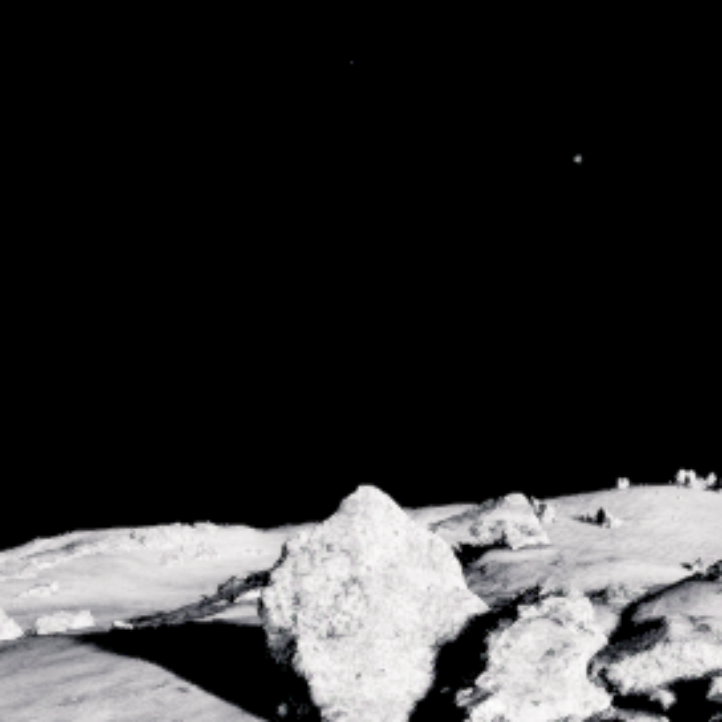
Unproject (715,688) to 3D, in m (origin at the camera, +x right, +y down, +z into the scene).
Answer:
(3.98, 3.83, 9.65)

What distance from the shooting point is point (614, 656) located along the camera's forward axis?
10.5m

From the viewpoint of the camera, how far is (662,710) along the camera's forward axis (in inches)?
393

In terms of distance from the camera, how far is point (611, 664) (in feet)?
33.8

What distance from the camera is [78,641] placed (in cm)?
1714

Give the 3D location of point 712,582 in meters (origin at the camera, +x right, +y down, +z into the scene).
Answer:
(4.99, 3.38, 12.58)

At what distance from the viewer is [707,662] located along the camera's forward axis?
10.3 m

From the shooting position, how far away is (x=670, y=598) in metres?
12.3

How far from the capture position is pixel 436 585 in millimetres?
12280

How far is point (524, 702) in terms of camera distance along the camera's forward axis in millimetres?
9826

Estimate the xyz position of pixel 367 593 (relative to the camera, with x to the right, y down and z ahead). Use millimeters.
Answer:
(81, 3480, 11963)

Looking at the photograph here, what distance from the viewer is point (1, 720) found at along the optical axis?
38.9 feet
